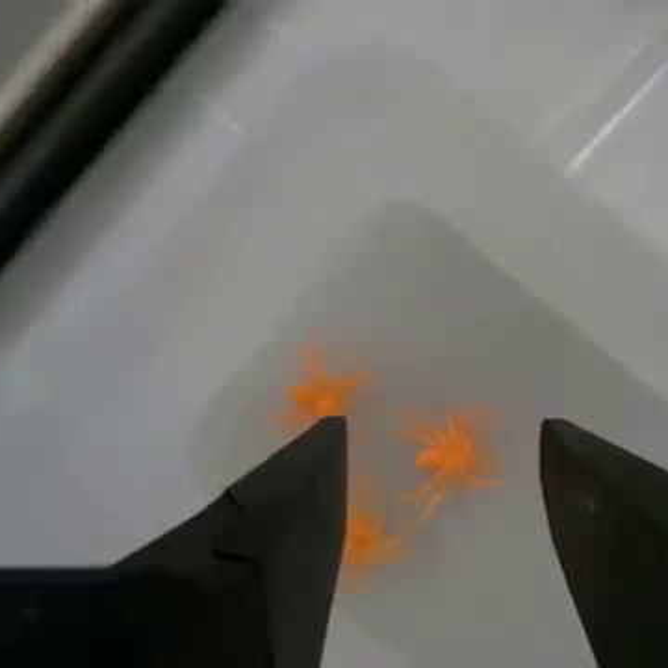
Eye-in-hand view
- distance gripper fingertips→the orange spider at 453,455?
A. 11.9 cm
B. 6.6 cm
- B
